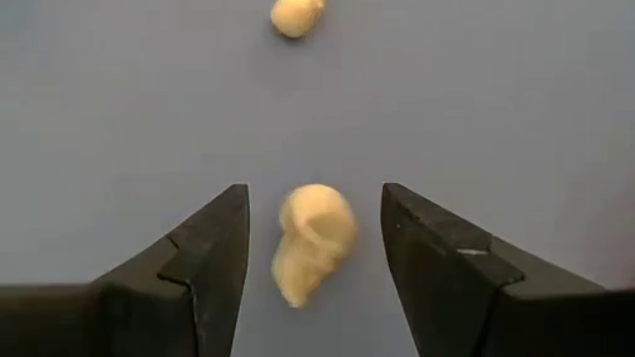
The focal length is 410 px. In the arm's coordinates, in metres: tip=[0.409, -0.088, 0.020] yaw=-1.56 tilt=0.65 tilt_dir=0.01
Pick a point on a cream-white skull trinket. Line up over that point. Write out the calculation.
Cream-white skull trinket: pixel (312, 240)
Going straight down, the gripper lands at: (316, 209)
Error right in the picture ≈ -0.001 m
Error up in the picture ≈ -0.009 m
Picture right, in the arm's axes = (cos(yaw), sin(yaw)) = (cos(-1.56), sin(-1.56)) = (0.011, -1.000)
Picture up, in the arm's axes = (-sin(yaw), cos(yaw)) = (1.000, 0.011)
Move = error right · picture right + error up · picture up = -0.001 · (0.011, -1.000) + (-0.009) · (1.000, 0.011) = (-0.009, 0.001) m
Target = tip + move = (0.409, -0.088) + (-0.009, 0.001) = (0.400, -0.087) m
Distance to move = √((-0.009)² + 0.001²) = 0.009 m
Lined up already (within 0.02 m)? 0.009 < 0.02, so yes
